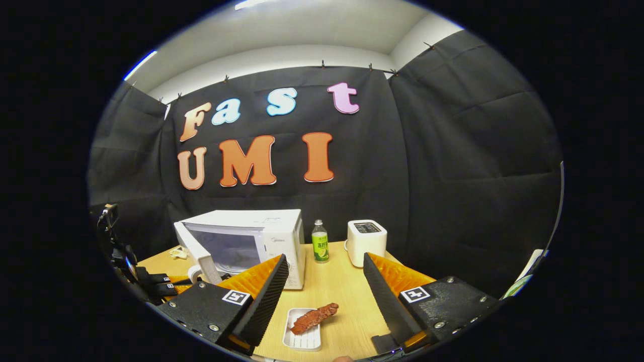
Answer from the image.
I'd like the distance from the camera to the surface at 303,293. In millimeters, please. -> 373
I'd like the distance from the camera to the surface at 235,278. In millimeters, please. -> 90
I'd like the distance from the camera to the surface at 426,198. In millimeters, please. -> 779
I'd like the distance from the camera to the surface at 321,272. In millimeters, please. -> 511
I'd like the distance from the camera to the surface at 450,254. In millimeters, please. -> 567
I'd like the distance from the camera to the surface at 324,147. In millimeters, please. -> 854
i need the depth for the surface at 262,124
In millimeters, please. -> 821
